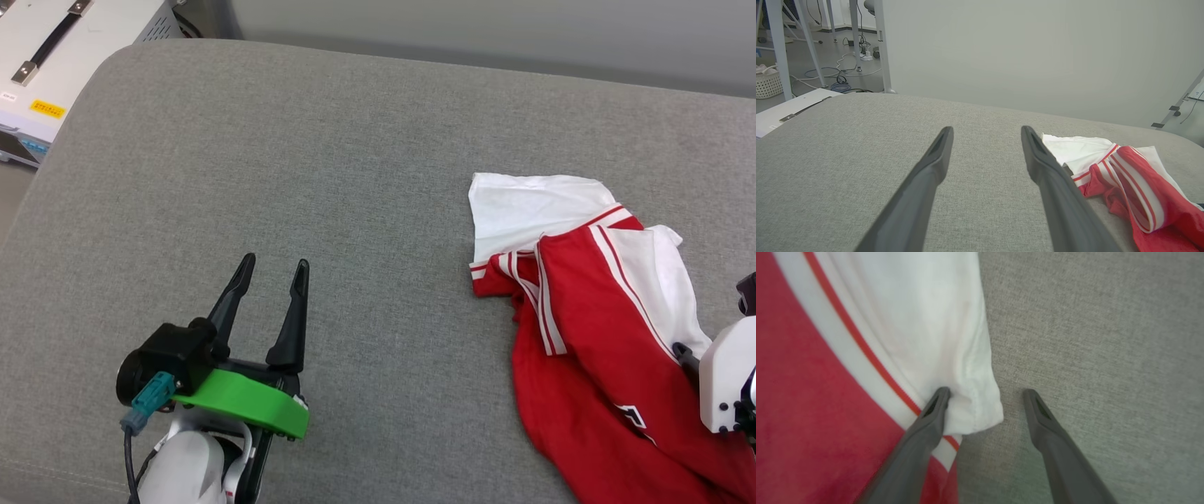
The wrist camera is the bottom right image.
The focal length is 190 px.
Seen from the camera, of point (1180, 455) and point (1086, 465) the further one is point (1180, 455).
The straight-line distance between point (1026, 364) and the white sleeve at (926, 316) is 5.6 cm.
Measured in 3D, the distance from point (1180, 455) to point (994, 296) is 12.9 cm.
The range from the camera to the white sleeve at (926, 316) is 9.3 cm.
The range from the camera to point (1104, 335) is 9.5 cm.
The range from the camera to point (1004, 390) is 9.3 cm.
